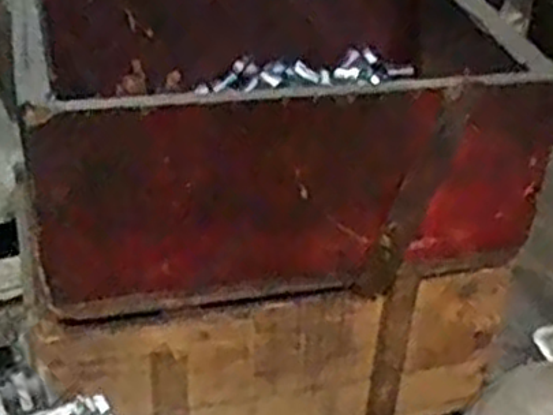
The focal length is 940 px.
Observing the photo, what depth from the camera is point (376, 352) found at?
71.4 cm

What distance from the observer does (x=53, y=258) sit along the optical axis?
1.911 feet

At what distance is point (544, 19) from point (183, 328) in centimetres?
205.9

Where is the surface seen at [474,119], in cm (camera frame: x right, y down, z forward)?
(12.7, -5.7, 60.3)

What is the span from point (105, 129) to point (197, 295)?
141 millimetres

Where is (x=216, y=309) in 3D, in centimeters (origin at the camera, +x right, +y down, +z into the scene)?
(-4.1, 7.0, 64.2)

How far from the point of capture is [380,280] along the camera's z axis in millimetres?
669

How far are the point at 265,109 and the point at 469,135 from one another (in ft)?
0.463

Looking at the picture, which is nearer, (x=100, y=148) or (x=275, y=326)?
(x=100, y=148)

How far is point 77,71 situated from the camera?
757 mm

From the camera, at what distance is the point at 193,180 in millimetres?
571

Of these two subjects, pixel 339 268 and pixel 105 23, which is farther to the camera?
pixel 105 23

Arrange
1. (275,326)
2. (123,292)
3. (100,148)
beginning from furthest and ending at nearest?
(275,326), (123,292), (100,148)

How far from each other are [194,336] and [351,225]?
0.438ft

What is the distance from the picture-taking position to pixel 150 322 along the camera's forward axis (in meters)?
0.632

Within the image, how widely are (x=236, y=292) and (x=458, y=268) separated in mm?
166

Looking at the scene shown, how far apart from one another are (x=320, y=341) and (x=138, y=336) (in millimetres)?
137

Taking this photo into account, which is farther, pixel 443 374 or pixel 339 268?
pixel 443 374

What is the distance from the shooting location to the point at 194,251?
0.603 meters

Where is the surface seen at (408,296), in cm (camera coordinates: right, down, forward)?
(9.7, 6.6, 68.8)

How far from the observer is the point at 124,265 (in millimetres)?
595

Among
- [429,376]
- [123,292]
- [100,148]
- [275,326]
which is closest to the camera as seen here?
[100,148]

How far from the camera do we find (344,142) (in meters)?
0.586
